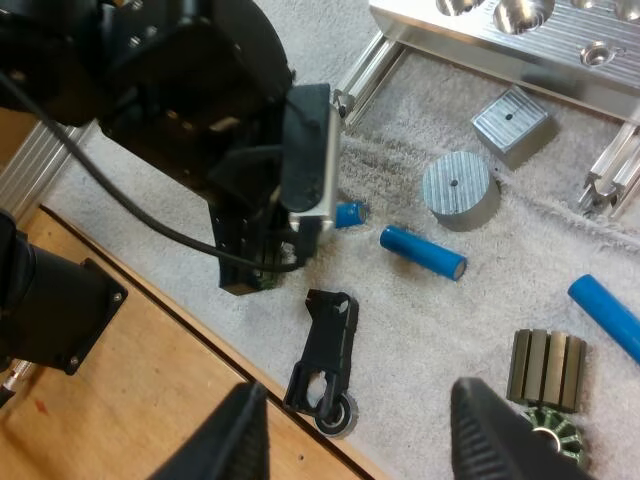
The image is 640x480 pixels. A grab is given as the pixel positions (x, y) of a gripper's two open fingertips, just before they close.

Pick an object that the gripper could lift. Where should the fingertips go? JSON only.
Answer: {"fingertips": [[419, 206], [512, 186]]}

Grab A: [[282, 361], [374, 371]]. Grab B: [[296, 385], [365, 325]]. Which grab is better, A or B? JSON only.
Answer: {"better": "A", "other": "finger_hits_object"}

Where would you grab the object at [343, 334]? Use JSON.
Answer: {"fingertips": [[293, 360], [363, 363]]}

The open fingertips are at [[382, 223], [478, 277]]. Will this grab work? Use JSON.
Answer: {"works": true}

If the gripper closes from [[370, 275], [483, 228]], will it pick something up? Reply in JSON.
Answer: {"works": false, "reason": "slips"}

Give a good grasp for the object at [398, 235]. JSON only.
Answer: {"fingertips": [[372, 242], [481, 269]]}

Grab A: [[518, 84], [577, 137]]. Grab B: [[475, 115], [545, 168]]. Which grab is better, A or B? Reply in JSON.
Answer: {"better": "B", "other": "blocked"}

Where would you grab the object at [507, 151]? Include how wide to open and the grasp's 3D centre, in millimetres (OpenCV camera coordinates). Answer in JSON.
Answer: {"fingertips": [[465, 115], [548, 177]], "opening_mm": 86, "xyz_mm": [128, -76, 441]}

